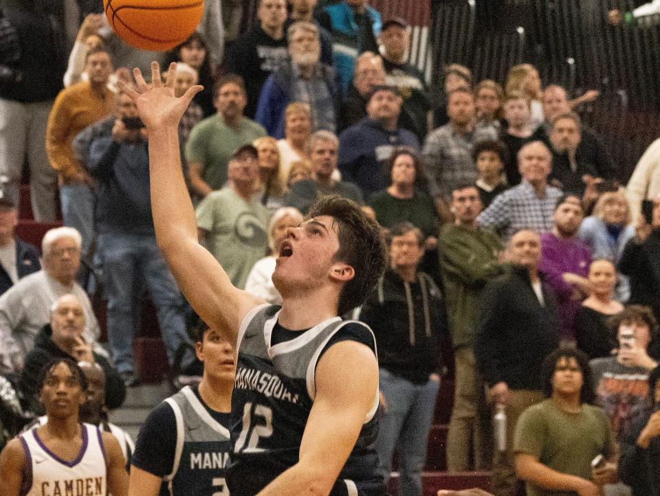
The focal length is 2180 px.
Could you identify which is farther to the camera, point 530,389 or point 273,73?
point 273,73

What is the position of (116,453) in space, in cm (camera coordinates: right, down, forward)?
(-100, 97, 1023)

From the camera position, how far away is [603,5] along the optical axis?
93.7ft

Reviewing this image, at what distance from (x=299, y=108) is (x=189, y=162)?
963 millimetres

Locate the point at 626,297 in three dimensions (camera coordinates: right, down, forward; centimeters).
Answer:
(230, 39, 1684)

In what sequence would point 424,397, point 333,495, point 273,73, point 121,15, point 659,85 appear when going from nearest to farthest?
1. point 333,495
2. point 121,15
3. point 424,397
4. point 273,73
5. point 659,85

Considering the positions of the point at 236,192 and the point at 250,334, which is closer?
the point at 250,334

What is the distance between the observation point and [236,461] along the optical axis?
560 cm

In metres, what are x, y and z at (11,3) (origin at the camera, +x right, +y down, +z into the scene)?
(-2.77, -2.13, 18.94)

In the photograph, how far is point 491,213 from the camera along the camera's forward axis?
55.5 feet

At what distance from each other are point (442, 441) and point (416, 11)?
11.9 meters

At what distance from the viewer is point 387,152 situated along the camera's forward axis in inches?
697

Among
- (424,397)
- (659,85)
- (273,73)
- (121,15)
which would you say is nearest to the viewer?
(121,15)

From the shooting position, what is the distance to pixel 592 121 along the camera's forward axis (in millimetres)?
25548

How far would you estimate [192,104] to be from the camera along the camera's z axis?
18.2 meters

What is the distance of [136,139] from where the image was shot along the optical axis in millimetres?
16225

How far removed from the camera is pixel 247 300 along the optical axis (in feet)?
19.8

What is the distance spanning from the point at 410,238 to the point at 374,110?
393 centimetres

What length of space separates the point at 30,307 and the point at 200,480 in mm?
6158

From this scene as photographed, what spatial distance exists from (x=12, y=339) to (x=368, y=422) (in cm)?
793

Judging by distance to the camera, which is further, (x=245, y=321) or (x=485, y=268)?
(x=485, y=268)

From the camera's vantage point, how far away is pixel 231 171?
1577 centimetres

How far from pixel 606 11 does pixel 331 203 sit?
2283cm
